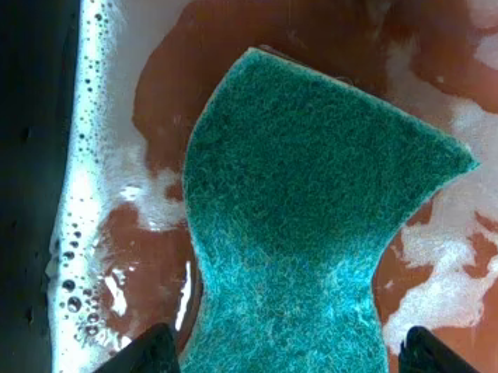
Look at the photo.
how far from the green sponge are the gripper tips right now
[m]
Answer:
about 0.042 m
